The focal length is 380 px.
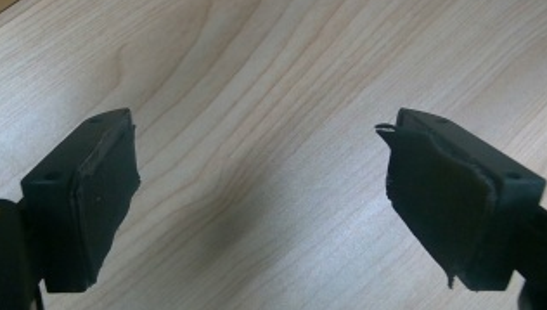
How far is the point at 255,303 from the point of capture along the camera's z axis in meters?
0.151

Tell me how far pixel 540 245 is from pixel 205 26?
143 mm

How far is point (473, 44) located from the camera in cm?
19.1

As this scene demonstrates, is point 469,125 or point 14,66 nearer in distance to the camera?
point 14,66

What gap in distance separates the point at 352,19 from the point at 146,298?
0.502 feet

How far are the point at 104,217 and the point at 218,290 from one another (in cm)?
8.1

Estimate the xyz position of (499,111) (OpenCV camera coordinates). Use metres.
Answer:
(0.106, -0.021, 0.187)

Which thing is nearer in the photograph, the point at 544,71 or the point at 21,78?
the point at 21,78

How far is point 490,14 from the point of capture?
19.6 centimetres

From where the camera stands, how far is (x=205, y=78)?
0.531 feet

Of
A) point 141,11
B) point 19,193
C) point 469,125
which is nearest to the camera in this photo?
point 19,193

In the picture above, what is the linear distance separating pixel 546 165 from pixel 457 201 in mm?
136

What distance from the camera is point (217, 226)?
0.153 metres

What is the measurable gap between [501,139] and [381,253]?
3.16 inches

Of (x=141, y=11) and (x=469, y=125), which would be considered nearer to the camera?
(x=141, y=11)

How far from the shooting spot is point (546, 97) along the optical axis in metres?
0.193

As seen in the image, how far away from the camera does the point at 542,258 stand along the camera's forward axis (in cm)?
7.2

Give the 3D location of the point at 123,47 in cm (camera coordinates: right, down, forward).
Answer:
(-6.6, -4.7, 15.7)

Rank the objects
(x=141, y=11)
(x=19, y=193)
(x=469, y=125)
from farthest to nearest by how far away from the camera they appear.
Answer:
(x=469, y=125), (x=141, y=11), (x=19, y=193)

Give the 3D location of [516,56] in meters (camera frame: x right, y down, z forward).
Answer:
(0.119, -0.049, 0.194)

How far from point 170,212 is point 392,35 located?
13.1 cm

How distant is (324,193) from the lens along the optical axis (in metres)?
0.164

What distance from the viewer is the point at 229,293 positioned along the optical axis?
149 mm
